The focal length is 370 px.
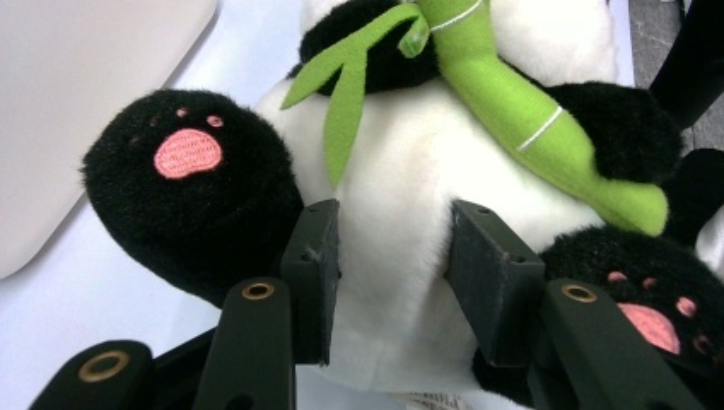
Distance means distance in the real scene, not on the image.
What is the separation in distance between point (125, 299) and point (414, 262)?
179mm

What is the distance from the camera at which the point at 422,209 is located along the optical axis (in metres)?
0.100

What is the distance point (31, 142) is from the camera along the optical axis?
0.179 metres

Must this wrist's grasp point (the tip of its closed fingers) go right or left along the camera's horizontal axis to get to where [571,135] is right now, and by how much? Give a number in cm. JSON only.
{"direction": "right", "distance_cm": 5.4}

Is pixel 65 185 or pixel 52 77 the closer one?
pixel 52 77

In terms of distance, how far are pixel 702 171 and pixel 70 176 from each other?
1.511 ft

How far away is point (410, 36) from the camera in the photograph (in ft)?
0.389

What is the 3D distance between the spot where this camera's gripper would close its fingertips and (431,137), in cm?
3.3

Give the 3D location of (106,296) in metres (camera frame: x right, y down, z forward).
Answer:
(-0.141, 0.050, 0.203)

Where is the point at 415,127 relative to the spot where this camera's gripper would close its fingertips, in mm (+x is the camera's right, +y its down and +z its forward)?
(8, -33, 9)

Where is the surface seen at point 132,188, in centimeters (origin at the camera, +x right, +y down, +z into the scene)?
(-5.4, -0.4, 8.7)

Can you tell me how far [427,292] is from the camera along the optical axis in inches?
4.01

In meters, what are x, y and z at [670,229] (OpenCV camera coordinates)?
(0.241, 0.019, 0.287)

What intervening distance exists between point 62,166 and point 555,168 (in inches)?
9.38

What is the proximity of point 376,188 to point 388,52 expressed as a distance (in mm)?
46

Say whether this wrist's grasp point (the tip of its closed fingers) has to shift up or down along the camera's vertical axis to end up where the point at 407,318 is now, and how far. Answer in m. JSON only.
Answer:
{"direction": "down", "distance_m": 0.024}

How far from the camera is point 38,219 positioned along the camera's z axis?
0.649ft

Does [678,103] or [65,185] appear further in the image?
[678,103]

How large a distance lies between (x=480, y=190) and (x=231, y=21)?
0.248 m

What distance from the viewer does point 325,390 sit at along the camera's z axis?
0.178 m

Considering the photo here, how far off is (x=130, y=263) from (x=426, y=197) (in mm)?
187

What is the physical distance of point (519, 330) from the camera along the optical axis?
74mm

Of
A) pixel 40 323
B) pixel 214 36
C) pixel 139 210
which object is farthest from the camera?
pixel 214 36

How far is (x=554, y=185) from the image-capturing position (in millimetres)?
115

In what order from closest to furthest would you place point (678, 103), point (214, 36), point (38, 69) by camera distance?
1. point (38, 69)
2. point (214, 36)
3. point (678, 103)

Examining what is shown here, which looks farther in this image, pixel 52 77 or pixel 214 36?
pixel 214 36

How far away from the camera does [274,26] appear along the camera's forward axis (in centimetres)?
26.3
